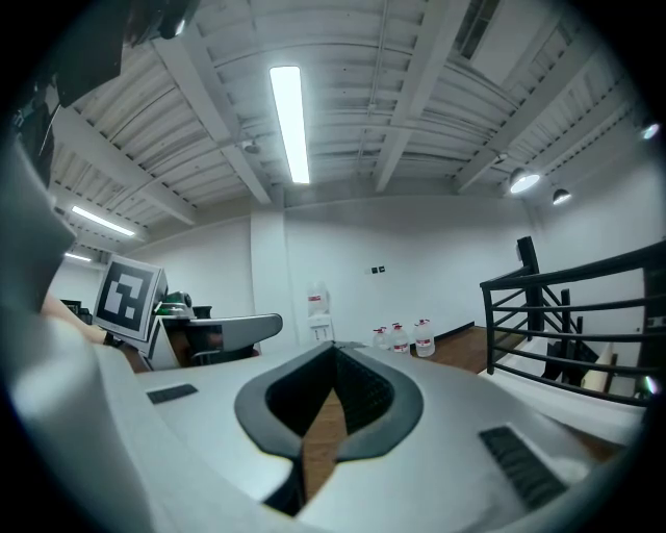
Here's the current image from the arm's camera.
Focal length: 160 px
1. Find the distance between the spot at [428, 222] and the camera. I need it in meters. Answer in JSON.
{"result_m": 2.52}
2. How far into the scene is the spot at [453, 250], counting from the camera, in meters? Answer in JSON.
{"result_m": 2.44}
3. Estimate the camera's range to the spot at [471, 194]. I need it in meters. Answer in JSON.
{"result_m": 2.64}
4. which is nearer, the spot at [233, 348] or the spot at [204, 287]
Answer in JSON.
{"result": "spot at [233, 348]"}
5. Give the depth of the spot at [479, 265] relative to the camera. I need it in meters. Answer in JSON.
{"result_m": 2.38}
6. From where this photo was taken, how far away is the spot at [404, 319], in meters? Answer in JSON.
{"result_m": 2.25}
